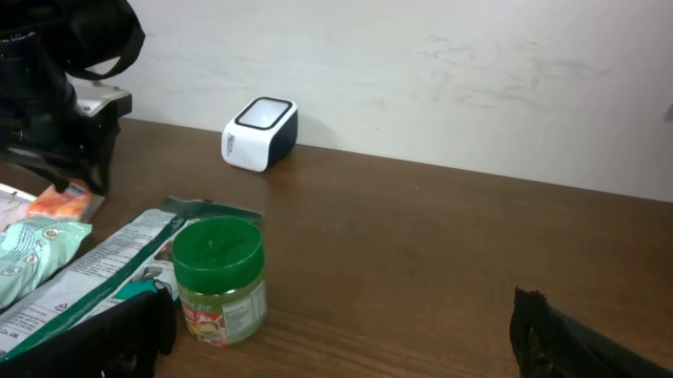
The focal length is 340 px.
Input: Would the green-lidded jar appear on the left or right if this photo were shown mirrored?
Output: right
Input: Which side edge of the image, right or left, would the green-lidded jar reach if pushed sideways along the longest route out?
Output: right
